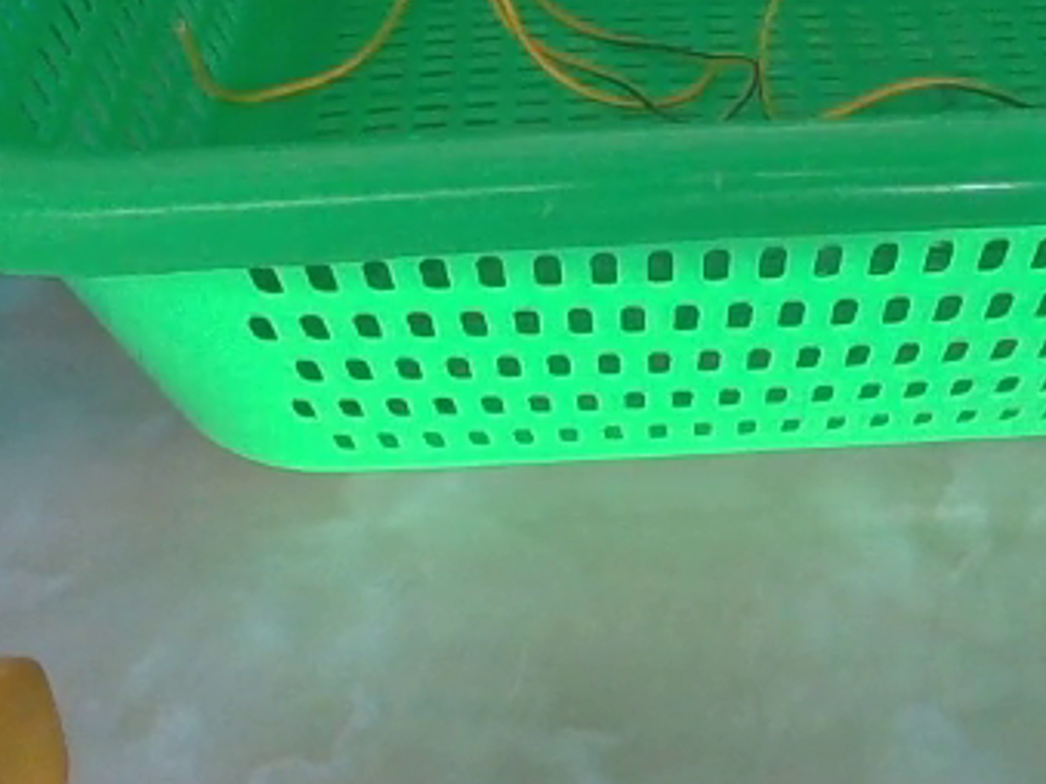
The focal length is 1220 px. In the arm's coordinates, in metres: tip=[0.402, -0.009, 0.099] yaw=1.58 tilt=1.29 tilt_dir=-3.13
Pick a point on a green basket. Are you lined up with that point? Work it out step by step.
Green basket: at (686, 300)
Where the gripper would land if lowered straight down: below the image
Gap right in the image ≈ 0.005 m
Gap up in the image ≈ 0.070 m
Image right, in the arm's axes = (cos(yaw), sin(yaw)) = (cos(1.58), sin(1.58)) = (-0.009, 1.000)
Image up, in the arm's axes = (-sin(yaw), cos(yaw)) = (-1.000, -0.009)
Move = gap right · image right + gap up · image up = 0.005 · (-0.009, 1.000) + 0.070 · (-1.000, -0.009) = (-0.070, 0.004) m
Target = tip + move = (0.402, -0.009) + (-0.070, 0.004) = (0.332, -0.005) m
Length of the move = √((-0.070)² + 0.004²) = 0.070 m
Lined up (within 0.02 m)? 0.070 ≥ 0.02, so no
